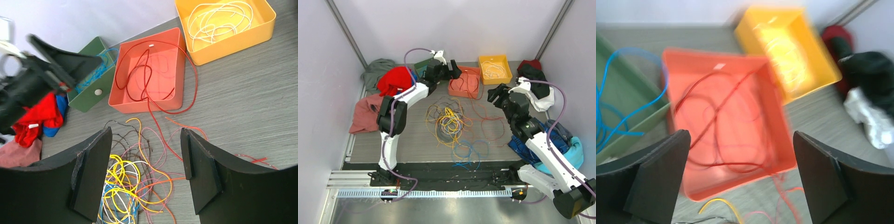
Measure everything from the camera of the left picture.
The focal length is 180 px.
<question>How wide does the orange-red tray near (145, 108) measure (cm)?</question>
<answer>The physical width of the orange-red tray near (145, 108) comes out to 19.2 centimeters.</answer>
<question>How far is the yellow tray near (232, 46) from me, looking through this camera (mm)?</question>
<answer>The yellow tray near (232, 46) sits 409 millimeters from the camera.</answer>
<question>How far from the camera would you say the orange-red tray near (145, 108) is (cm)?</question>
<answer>Relative to the camera, the orange-red tray near (145, 108) sits at a depth of 46.1 centimeters.</answer>
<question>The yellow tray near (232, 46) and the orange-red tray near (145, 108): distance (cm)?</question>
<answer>Between the yellow tray near (232, 46) and the orange-red tray near (145, 108), the distance is 24.8 centimeters.</answer>
